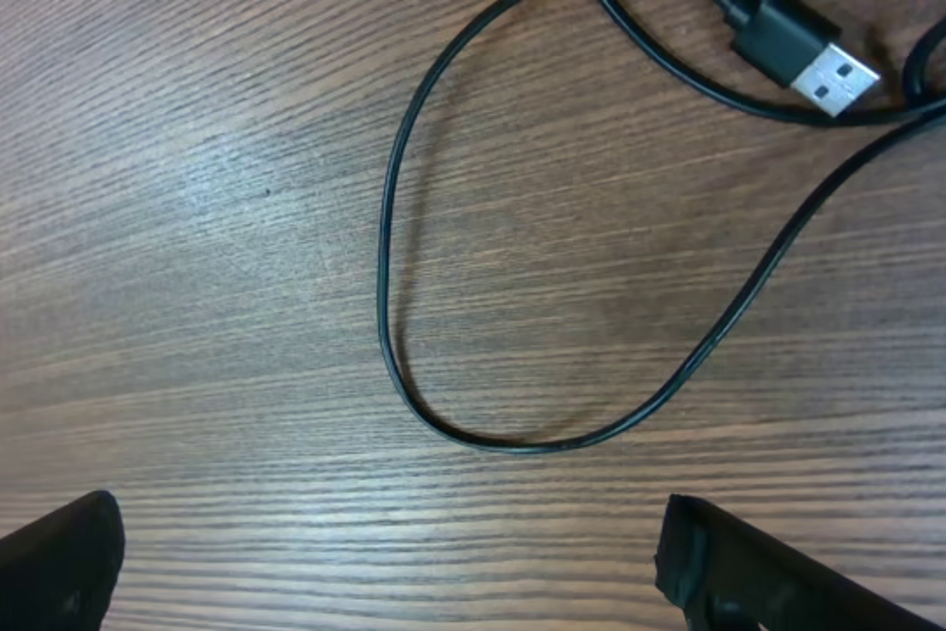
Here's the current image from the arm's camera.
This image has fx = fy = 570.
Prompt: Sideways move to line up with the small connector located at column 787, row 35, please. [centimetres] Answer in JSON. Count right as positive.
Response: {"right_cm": 8.6}

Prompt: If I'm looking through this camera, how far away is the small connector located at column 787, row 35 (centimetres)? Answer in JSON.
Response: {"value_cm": 12.5}

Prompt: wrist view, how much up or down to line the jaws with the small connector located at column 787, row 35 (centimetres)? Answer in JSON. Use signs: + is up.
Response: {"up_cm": 7.5}

